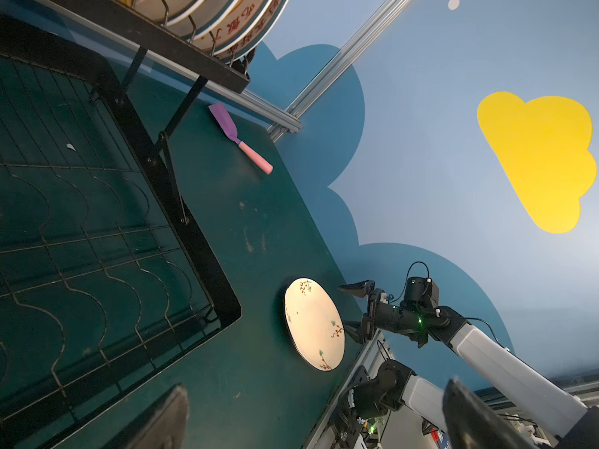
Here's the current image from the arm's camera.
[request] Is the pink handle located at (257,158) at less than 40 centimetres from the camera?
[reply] no
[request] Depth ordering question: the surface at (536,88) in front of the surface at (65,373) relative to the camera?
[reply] no
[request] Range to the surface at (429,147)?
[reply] 71.4 centimetres
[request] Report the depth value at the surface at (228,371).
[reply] 35.9 centimetres
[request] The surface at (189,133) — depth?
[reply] 56.4 centimetres
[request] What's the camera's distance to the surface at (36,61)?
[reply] 35.6 centimetres
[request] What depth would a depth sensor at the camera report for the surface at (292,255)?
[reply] 62.1 centimetres
